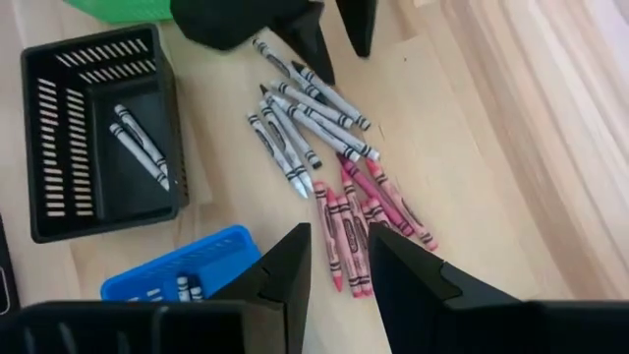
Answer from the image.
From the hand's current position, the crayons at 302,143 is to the left.
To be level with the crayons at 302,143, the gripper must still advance 0.172m.
